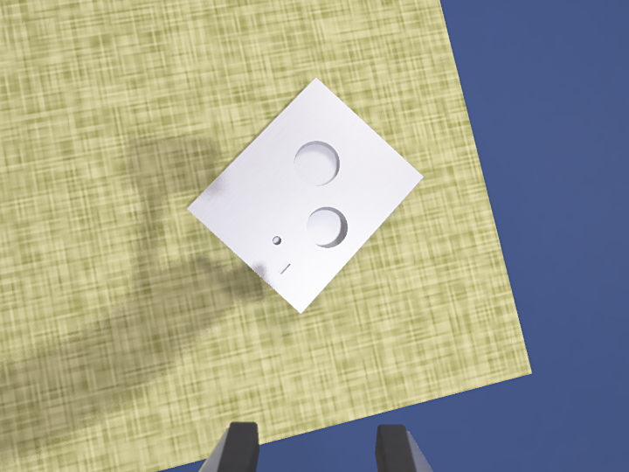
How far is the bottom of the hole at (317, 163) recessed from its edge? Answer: approx. 1.0 cm
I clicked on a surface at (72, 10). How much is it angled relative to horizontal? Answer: approx. 0 deg
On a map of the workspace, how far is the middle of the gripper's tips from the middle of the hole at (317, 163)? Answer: approx. 13.1 cm
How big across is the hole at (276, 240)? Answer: approx. 0.8 cm
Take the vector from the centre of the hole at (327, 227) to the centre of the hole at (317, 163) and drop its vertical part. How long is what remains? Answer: approx. 5.7 cm
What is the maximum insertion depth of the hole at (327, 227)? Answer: approx. 2.0 cm
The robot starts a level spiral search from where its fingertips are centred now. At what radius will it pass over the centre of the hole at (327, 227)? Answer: approx. 7.8 cm
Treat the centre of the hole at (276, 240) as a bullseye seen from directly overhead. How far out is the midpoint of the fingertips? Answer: approx. 6.5 cm
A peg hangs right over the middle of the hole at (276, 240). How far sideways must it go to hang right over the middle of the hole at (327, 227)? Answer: approx. 4.5 cm
